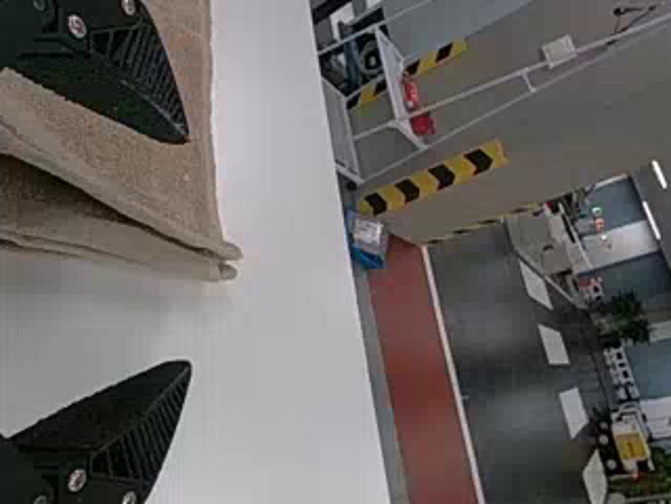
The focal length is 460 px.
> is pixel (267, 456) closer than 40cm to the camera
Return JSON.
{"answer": true}
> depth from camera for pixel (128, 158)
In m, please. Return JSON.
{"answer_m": 0.280}
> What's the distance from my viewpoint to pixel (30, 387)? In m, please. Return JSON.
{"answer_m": 0.218}
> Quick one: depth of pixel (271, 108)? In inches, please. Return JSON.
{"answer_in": 18.7}
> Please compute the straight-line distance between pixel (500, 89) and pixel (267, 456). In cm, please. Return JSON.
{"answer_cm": 213.9}
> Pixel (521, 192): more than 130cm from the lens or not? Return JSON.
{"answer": true}
